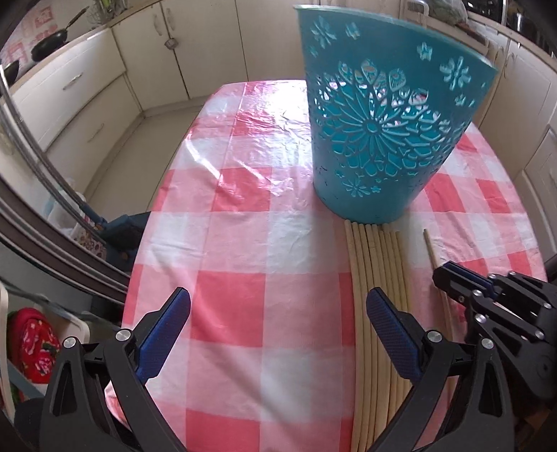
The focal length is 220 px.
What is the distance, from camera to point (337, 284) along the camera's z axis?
158mm

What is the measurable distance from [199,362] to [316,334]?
0.287ft

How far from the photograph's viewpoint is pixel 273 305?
5.98 inches

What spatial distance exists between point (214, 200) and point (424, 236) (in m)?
0.202

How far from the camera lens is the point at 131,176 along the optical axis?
2.879 feet

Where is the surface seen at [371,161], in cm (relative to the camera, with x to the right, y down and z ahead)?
(5.6, -3.9, 12.0)

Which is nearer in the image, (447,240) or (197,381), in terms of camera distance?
(197,381)

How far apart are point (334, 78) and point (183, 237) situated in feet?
0.558

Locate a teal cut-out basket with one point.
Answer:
(385, 128)

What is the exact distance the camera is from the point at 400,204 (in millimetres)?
155

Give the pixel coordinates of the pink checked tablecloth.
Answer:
[241, 246]

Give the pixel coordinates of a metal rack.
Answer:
(47,181)

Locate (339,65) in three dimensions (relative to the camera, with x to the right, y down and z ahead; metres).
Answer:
(0.029, -0.077, 0.081)

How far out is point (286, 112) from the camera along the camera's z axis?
0.906ft

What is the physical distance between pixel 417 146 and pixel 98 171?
131.8 cm

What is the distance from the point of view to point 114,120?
885 millimetres

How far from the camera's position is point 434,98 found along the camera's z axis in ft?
0.221

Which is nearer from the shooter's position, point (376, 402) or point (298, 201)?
point (376, 402)

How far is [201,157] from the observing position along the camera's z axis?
0.236 m

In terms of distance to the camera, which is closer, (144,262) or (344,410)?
(344,410)
